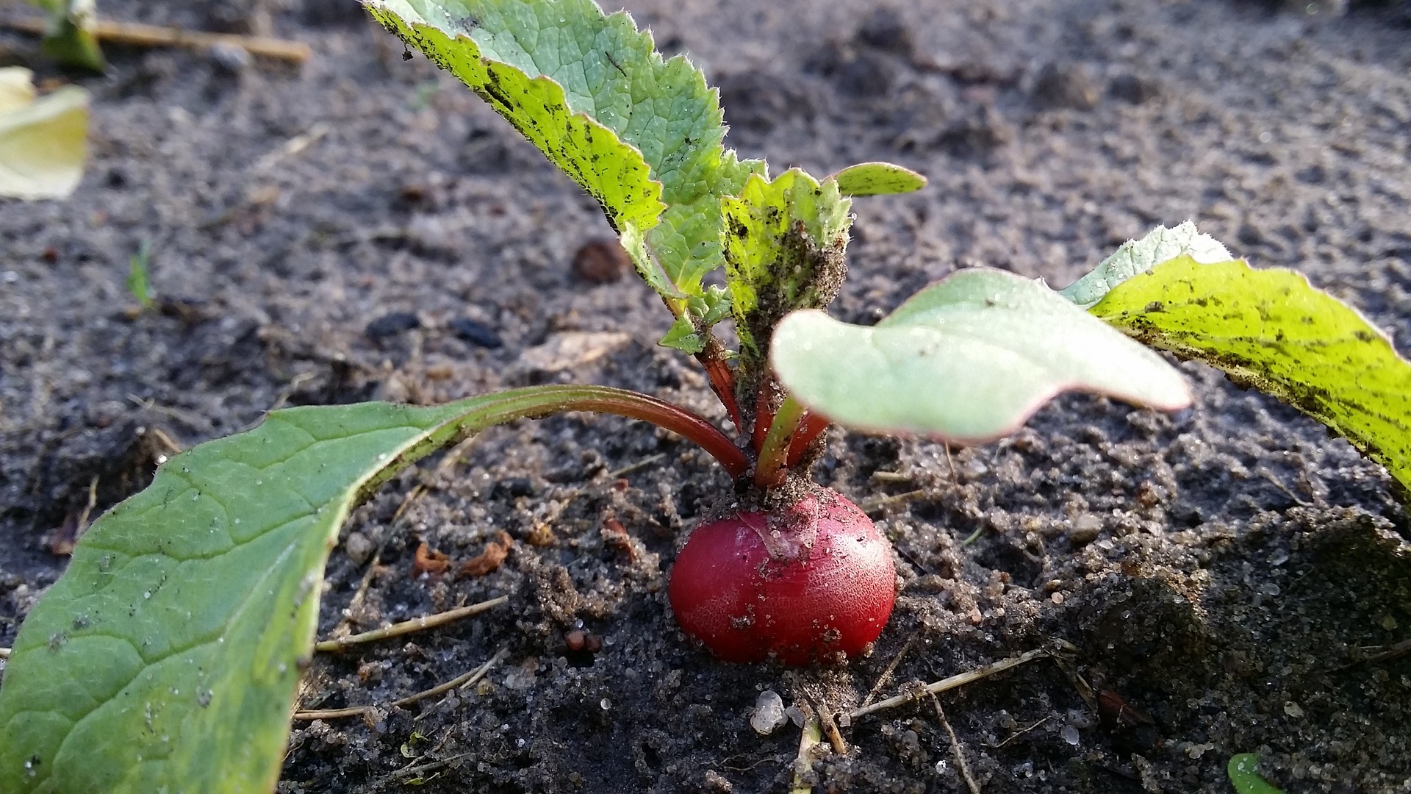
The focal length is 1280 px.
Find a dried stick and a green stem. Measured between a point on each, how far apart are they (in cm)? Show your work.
Dried stick: at (417, 697), depth ≈ 15.1 cm
Green stem: at (621, 409), depth ≈ 14.5 cm
Difference across the image ≈ 4.2 cm
Depth difference = 15.1 - 14.5 = 0.6 cm
Distance = √(difference across the image² + depth difference²) = √(4.2² + 0.6²) = 4.2 cm
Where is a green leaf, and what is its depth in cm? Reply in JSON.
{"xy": [964, 359], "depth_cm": 10.8}
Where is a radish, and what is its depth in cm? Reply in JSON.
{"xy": [786, 582], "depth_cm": 13.9}
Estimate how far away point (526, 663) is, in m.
0.153
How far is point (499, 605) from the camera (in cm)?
15.9
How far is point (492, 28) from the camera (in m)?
0.155
